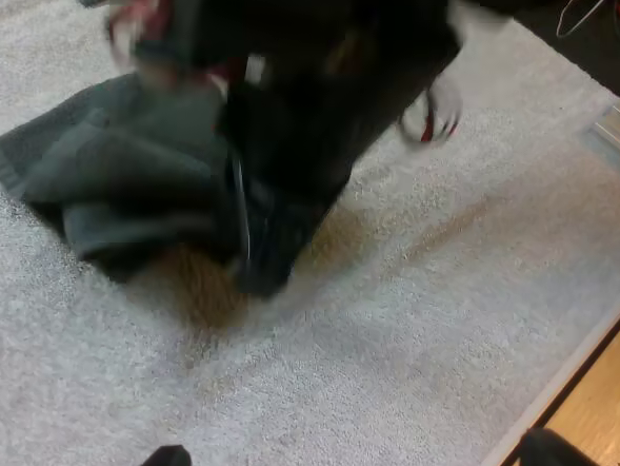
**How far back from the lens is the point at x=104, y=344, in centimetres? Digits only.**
34.4

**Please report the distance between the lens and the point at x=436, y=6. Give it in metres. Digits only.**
0.222

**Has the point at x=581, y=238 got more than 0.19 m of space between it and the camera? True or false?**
True

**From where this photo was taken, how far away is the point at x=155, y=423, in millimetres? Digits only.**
329

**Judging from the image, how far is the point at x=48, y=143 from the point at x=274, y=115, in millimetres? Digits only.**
179

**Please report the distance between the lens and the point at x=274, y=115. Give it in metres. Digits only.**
0.257

